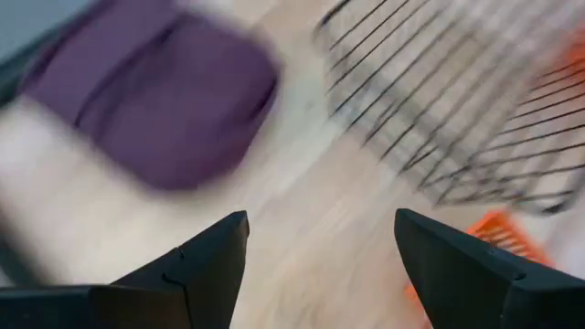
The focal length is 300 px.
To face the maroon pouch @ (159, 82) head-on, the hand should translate 14.3 cm left and 3.5 cm up.
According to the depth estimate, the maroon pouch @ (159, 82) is 28.6 cm from the camera.
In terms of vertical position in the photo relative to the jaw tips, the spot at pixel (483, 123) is further up.
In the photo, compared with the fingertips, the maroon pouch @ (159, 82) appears higher.
